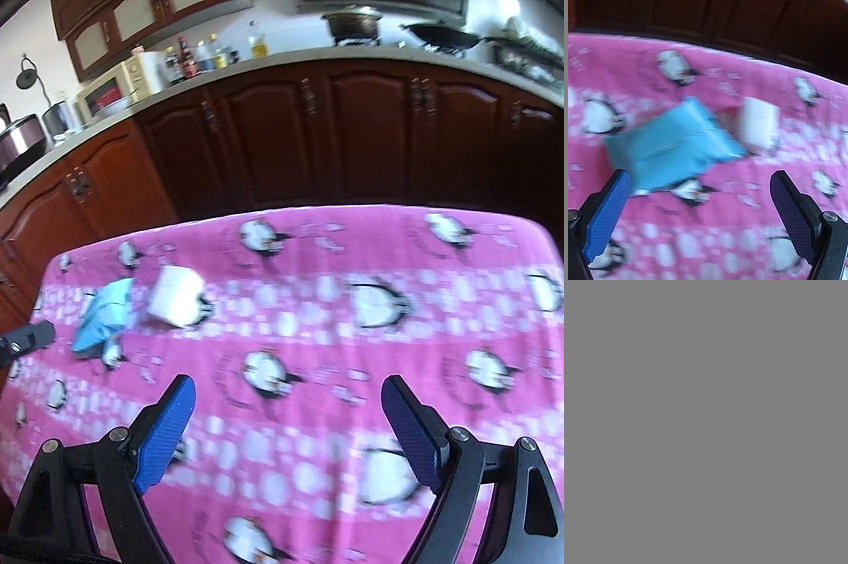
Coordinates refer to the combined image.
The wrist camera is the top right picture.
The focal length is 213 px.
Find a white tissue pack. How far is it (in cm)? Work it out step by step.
Position in the image: (758, 123)
Endpoints: (755, 153), (757, 98)
Size in the image = sqrt((757 - 755)^2 + (153 - 98)^2) = 55 px
Physical size ≈ 6.6 cm
Depth = focal length * physical size / size in the image = 213 * 6.6 / 55 = 25.6 cm
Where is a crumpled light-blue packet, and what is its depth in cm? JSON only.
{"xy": [672, 143], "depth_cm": 19.0}
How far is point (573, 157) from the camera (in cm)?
19.5
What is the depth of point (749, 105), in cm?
24.5
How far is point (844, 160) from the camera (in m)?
0.282
